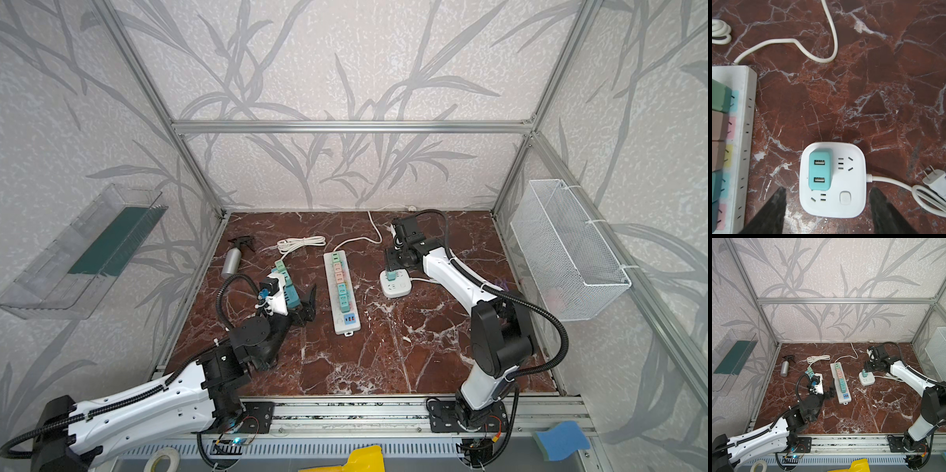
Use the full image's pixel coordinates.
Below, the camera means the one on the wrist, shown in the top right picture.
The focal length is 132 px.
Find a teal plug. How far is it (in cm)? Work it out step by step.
Position in the image: (820, 171)
Opposite edges: (809, 169), (832, 169)
Size in pixels = 832 - 809 = 23 px
True size ≈ 2.7 cm
Distance from the camera = focal length * true size / size in pixels = 132 * 2.7 / 23 = 15.5 cm
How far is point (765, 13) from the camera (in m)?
0.277
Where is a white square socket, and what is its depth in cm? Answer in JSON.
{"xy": [846, 202], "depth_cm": 18.8}
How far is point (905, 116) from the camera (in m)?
0.226
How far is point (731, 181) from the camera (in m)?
0.205
